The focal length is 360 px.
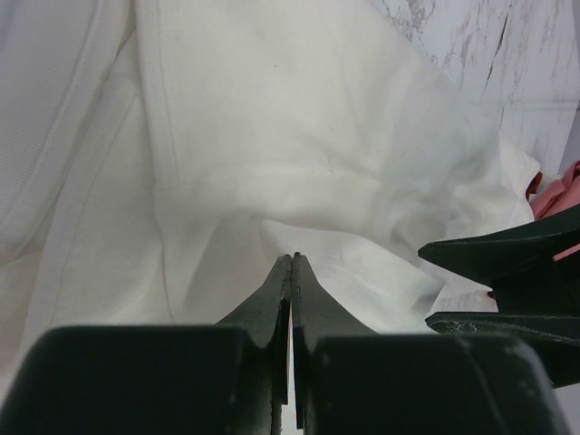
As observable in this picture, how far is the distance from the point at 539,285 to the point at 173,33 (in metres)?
0.273

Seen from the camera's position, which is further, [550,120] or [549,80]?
[550,120]

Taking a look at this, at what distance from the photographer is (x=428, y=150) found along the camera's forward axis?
0.282 metres

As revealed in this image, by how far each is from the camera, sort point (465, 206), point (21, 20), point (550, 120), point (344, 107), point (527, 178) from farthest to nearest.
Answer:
point (550, 120), point (527, 178), point (465, 206), point (344, 107), point (21, 20)

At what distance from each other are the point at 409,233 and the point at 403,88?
0.116m

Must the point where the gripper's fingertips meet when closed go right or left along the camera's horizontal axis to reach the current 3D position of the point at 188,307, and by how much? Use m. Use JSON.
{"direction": "left", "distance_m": 0.049}

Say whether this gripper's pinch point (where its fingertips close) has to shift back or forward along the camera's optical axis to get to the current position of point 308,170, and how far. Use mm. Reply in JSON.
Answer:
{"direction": "forward", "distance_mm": 51}

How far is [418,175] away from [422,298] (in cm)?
9.9

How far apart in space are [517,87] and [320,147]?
0.400 meters

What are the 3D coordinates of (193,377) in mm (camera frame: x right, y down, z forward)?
(-9, 14, 31)

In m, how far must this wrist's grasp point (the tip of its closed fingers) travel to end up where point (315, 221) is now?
0.070

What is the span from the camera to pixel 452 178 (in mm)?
326

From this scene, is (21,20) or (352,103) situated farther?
(352,103)

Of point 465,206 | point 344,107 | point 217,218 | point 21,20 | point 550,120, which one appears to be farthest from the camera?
point 550,120

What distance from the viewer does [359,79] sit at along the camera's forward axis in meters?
0.215

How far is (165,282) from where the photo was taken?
0.521ft

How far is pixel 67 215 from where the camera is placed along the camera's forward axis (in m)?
0.127

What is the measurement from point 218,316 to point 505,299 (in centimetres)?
21.3

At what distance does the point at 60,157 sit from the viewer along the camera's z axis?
0.406ft

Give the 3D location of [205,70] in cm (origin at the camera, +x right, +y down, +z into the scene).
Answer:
(-3.8, -6.3, 14.9)

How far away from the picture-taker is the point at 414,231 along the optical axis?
30.1 cm

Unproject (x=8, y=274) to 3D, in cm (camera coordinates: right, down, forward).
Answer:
(-9.8, 1.9, 12.0)

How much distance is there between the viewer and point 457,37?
31.8cm

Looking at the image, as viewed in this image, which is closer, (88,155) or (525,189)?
(88,155)

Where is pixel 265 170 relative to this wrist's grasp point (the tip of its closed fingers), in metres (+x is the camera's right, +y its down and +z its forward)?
(-0.013, -0.043, 0.031)

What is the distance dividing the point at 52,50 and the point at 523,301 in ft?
0.989

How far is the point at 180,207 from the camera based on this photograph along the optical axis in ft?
0.505
